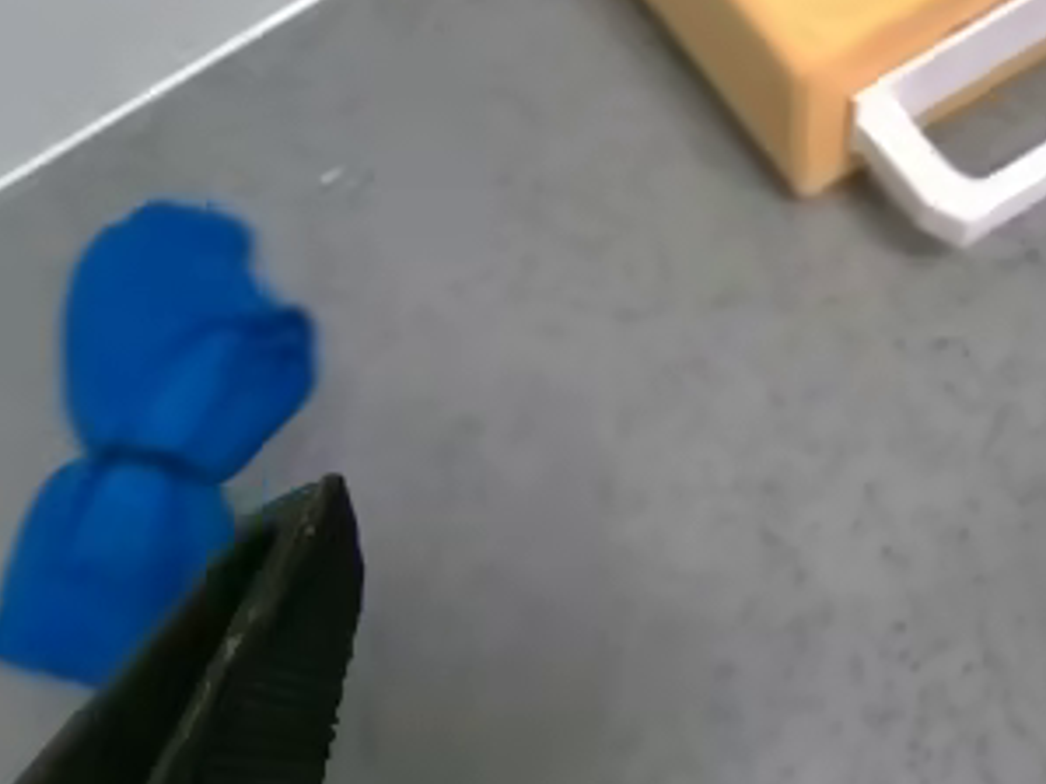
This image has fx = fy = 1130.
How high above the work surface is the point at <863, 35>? Its height is 7.2 cm.
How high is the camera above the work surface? It's 37.5 cm up.
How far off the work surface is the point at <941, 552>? It's 0.0 cm up.
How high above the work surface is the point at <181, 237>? It's 5.2 cm up.
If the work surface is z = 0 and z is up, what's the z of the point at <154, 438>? Its height is 4.3 cm.
